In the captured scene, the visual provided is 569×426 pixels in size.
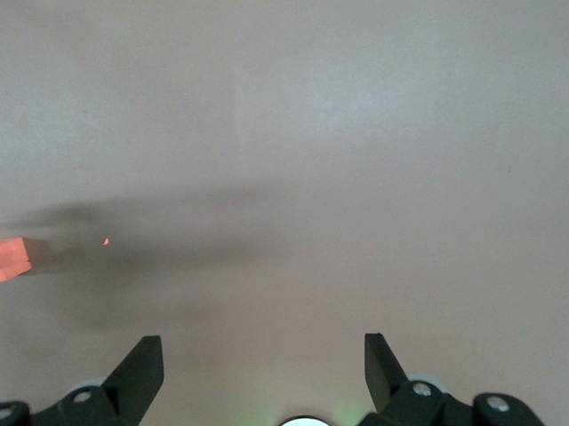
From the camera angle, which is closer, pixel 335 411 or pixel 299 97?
pixel 299 97

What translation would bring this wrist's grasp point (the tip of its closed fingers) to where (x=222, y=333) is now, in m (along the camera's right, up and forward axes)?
(-0.115, -0.175, 0.513)

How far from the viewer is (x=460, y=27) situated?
55.0 centimetres

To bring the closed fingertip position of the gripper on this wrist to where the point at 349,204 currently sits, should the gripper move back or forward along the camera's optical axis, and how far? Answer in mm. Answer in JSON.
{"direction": "forward", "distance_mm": 453}

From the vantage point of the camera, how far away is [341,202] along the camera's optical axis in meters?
0.62

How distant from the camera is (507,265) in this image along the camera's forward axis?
25.14 inches

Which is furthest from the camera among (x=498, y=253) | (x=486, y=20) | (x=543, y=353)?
(x=543, y=353)

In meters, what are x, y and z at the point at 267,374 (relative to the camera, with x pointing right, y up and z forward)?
(-0.040, -0.327, 0.697)

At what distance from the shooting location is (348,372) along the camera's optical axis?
0.69 meters

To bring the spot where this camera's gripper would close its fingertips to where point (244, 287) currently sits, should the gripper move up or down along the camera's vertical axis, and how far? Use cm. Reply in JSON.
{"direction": "down", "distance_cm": 7.9}

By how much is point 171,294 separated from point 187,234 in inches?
4.94

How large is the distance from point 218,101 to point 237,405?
60.6 centimetres

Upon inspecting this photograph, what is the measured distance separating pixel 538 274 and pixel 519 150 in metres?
0.24

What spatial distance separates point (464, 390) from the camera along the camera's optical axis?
69.9cm

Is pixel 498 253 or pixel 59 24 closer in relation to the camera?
pixel 59 24

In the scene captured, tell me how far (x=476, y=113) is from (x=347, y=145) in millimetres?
224

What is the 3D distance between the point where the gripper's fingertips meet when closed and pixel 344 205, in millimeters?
474

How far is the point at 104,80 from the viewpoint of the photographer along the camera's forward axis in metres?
0.57

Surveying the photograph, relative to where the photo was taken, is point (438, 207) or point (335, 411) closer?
point (438, 207)

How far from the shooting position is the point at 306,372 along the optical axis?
69.4cm

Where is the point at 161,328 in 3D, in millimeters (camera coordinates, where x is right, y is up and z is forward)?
(-248, -226, 676)

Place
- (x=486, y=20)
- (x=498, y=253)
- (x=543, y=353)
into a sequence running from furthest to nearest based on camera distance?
(x=543, y=353), (x=498, y=253), (x=486, y=20)

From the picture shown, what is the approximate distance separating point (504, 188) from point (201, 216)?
54.5 cm

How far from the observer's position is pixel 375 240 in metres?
0.63

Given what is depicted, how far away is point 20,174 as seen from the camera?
0.61 metres

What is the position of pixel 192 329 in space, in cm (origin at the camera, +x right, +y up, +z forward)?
(-18.6, -22.8, 67.6)

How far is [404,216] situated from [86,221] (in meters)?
0.58
